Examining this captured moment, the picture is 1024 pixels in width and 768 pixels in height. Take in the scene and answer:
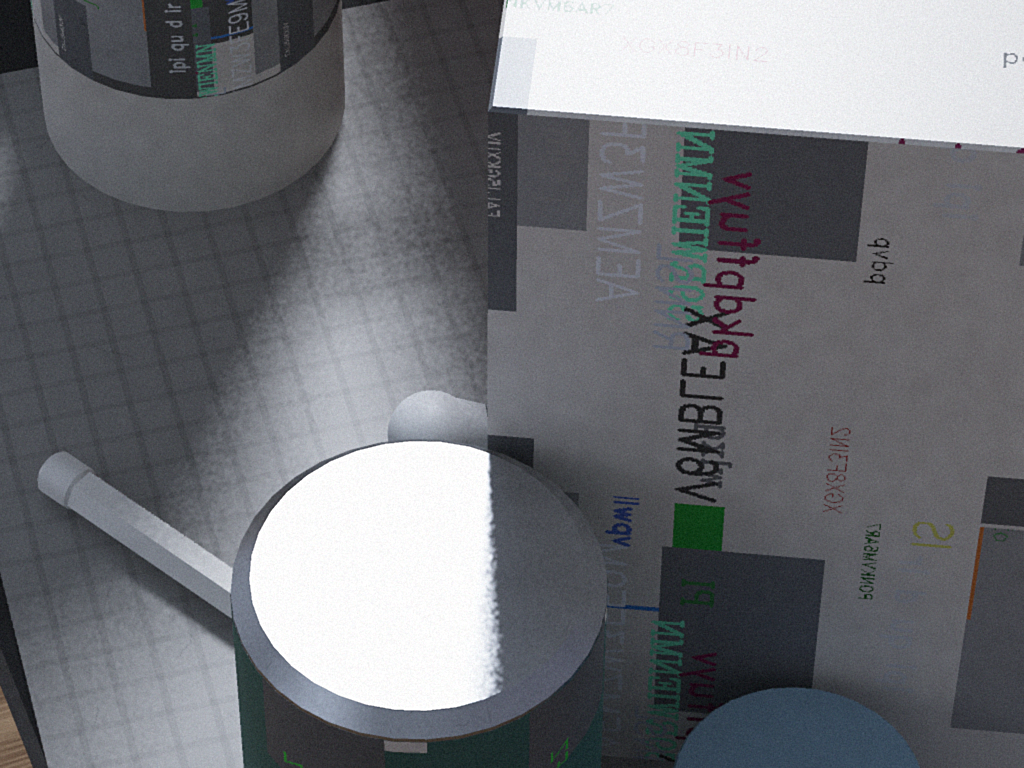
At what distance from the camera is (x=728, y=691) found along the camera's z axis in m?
0.890

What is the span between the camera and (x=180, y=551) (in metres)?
0.937

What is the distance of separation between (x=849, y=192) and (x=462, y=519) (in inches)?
4.25

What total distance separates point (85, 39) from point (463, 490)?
21.1 cm

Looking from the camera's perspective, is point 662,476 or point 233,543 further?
point 233,543

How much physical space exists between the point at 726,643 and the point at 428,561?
0.093 m

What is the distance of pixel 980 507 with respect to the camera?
0.833 meters

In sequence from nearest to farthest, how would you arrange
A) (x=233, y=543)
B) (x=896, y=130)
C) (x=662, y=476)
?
(x=896, y=130), (x=662, y=476), (x=233, y=543)

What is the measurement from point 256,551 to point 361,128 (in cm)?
24.5

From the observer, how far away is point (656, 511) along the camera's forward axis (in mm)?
845

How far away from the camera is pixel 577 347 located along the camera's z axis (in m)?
0.808

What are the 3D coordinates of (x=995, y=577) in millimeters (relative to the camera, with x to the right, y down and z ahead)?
(99, 40, 850)

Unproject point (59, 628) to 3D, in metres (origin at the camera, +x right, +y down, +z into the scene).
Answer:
(-0.102, 0.055, 0.936)

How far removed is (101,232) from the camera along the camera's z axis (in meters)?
1.013

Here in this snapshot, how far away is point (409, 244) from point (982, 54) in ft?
0.882

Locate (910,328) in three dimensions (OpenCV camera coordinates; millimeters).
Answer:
(77, -11, 794)

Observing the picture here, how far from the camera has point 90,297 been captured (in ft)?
3.280

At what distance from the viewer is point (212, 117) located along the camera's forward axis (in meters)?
0.993

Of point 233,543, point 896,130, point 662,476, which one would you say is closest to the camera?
point 896,130

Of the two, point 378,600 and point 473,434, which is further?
point 473,434

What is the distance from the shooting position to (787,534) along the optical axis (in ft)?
2.776

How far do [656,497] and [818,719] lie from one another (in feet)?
0.220
